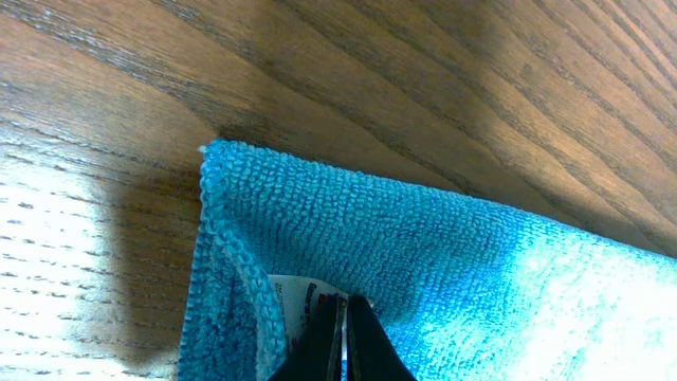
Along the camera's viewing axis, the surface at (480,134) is 4.3 in out.
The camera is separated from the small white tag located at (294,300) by 3.4 in.
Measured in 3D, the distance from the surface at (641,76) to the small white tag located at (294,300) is 6.2 in.
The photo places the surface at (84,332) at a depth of 3.1 in.
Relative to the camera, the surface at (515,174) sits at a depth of 4.7 in.
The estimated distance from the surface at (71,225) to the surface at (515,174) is 5.1 in.
